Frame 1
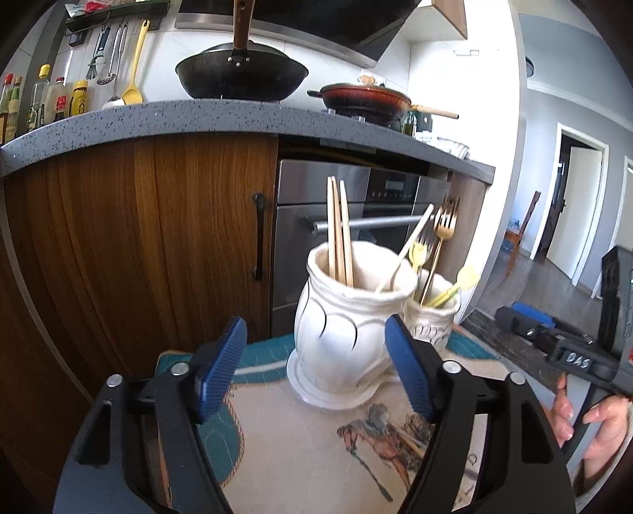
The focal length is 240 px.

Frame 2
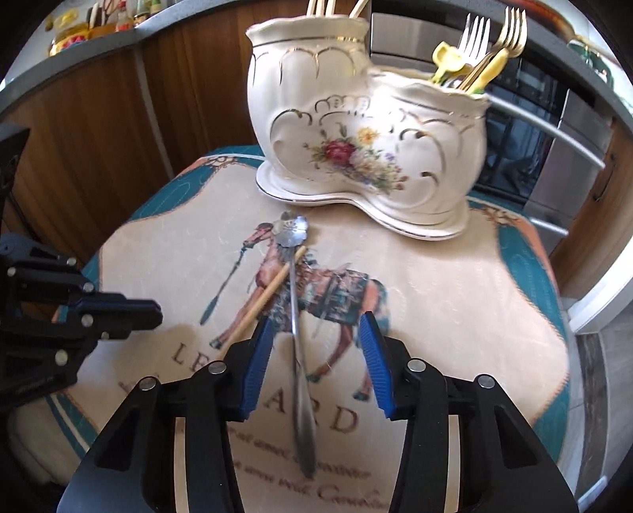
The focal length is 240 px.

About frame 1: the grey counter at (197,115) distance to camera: 9 in
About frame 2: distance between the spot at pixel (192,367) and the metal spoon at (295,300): 3 in
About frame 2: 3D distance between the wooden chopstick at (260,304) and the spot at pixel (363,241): 3 in
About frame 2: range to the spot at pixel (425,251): 7 in
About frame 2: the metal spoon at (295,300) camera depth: 6 in
